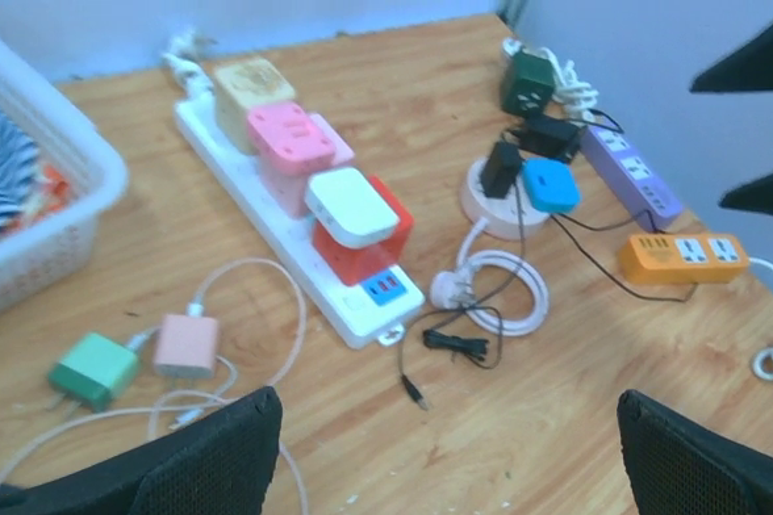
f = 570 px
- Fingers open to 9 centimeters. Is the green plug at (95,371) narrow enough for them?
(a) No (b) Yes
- (b) Yes
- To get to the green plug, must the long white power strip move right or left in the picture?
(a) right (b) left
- (b) left
